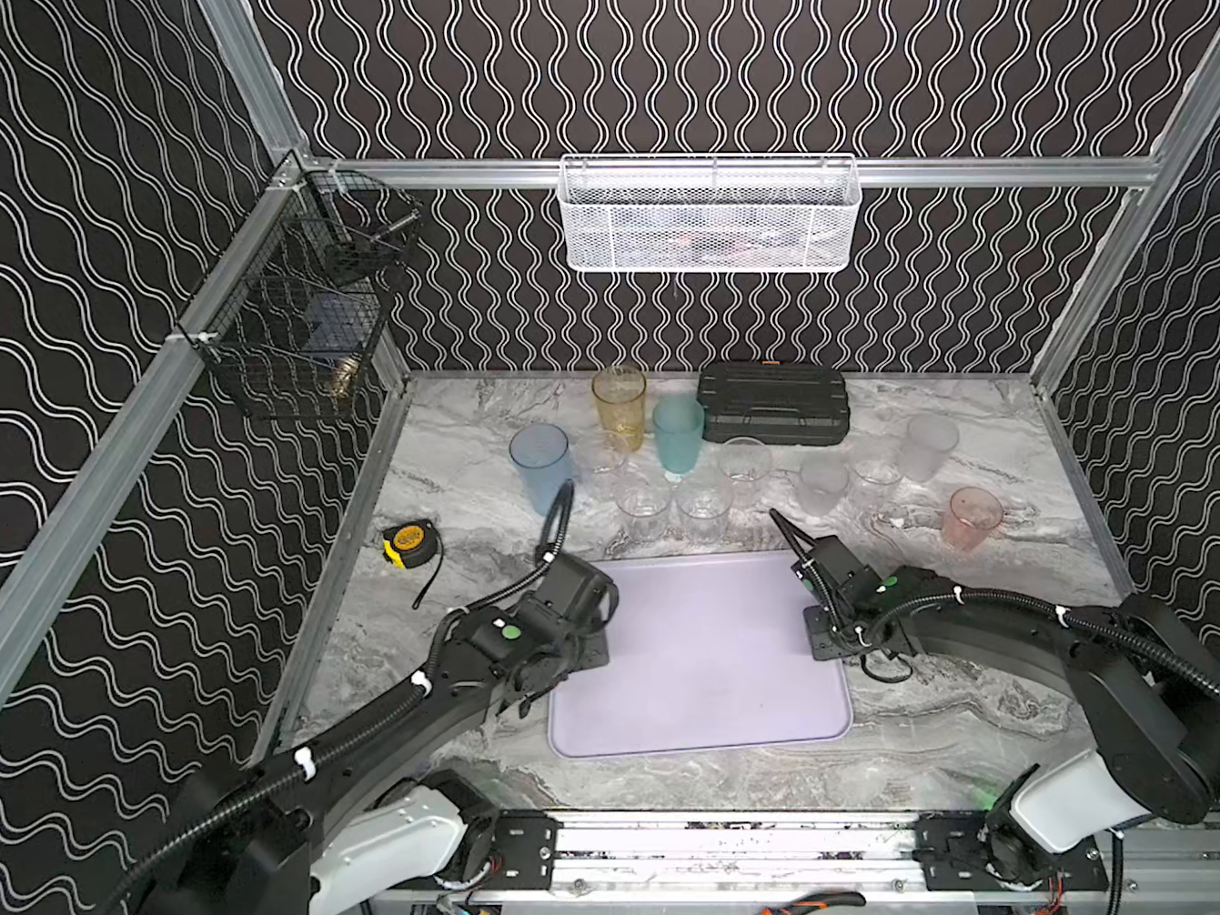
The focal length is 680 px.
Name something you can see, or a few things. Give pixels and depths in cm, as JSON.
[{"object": "white wire basket", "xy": [687, 214], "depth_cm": 61.5}, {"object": "yellow black tape measure", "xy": [408, 543], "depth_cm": 97.5}, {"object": "black wire basket", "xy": [293, 316], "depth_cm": 95.2}]
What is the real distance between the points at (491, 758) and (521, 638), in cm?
32.7
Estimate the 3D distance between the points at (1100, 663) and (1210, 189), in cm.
74.7
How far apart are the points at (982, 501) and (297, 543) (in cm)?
99.4
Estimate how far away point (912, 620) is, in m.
0.623
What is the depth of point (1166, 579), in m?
0.932
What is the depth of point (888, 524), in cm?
103.6
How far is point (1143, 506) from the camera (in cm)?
98.9
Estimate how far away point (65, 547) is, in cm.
55.8
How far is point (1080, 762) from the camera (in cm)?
56.3
